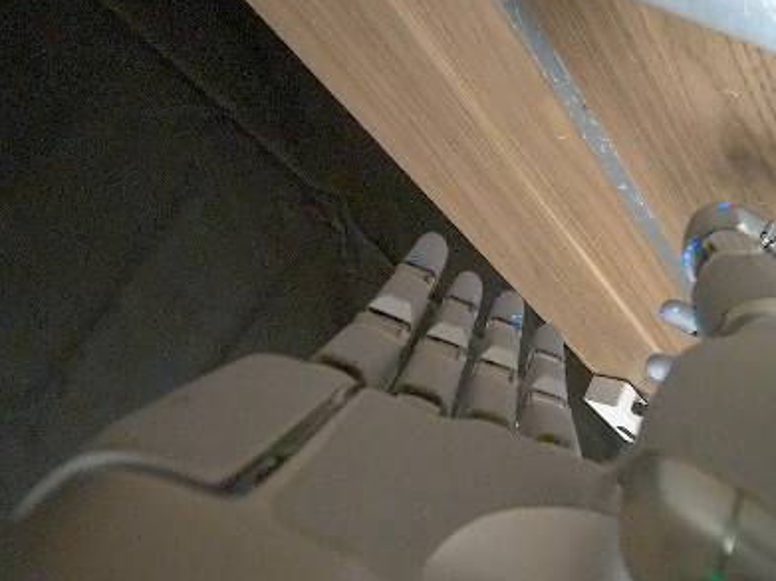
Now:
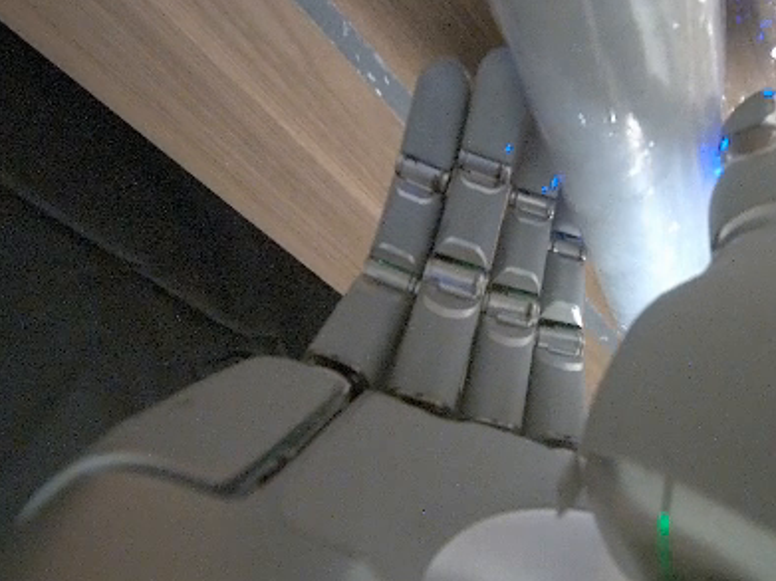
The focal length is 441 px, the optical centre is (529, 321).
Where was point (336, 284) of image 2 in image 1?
[379, 133]
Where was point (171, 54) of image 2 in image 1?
out of view
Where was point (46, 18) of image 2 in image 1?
out of view
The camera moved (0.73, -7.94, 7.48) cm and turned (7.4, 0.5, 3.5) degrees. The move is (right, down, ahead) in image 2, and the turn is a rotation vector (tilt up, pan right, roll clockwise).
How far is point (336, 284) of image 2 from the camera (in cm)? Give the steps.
Same point in image 1: (379, 133)
Lens distortion: small, but non-square pixels can throw off triangulation
Depth by eye ≈ 40.1 cm
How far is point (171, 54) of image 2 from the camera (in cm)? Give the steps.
Same point in image 1: out of view, so can't triangulate
Depth by eye ≈ 24.6 cm
